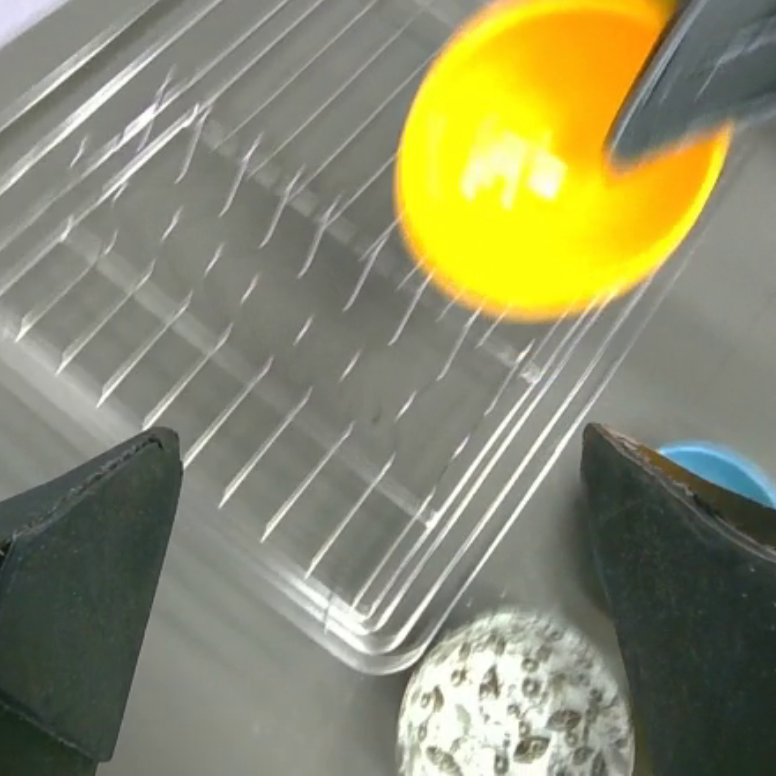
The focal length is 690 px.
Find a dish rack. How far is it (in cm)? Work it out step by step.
Pixel: (164, 242)
Edge pixels: (121, 29), (583, 413)
Size in pixels = √((583 − 121)² + (413 − 29)²) = 601 px
Actual size ≈ 40.9 cm
Distance = focal length × actual size ÷ size in pixels = 690 × 40.9 ÷ 601 = 47.0 cm
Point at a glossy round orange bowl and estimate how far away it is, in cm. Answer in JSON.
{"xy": [522, 219], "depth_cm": 26.4}
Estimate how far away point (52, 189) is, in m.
0.432
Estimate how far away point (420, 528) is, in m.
0.408
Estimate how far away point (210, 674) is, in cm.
37.0
